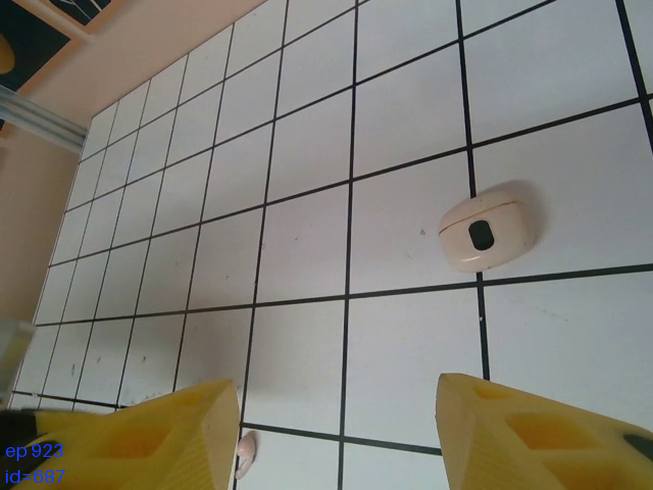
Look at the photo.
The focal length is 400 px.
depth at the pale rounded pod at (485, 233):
23.8 cm
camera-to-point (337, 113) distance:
37.7 cm
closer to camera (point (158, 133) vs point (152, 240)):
point (152, 240)
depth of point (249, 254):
39.1 cm
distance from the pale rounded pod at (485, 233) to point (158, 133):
51.1 cm
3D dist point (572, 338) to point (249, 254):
27.5 cm
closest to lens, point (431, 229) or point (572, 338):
point (572, 338)
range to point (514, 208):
23.5 cm
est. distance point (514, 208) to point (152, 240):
42.5 cm
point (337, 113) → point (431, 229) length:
15.9 cm
